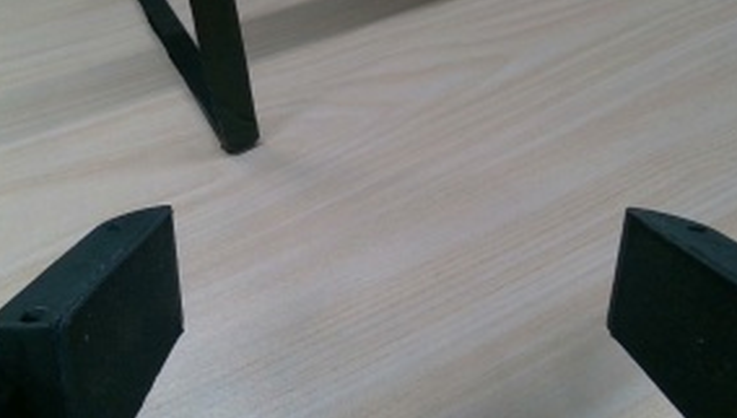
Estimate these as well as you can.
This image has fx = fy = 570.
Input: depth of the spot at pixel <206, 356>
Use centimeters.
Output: About 11.2 centimeters from the camera.
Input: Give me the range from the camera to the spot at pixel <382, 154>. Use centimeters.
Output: I'd estimate 15.6 centimeters.
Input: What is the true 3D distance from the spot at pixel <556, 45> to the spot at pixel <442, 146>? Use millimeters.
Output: It comes to 68 millimeters.
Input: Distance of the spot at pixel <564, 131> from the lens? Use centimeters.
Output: 15.8 centimeters or so.
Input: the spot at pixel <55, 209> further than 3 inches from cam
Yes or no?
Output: Yes
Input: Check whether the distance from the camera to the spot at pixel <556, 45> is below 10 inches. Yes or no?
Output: Yes
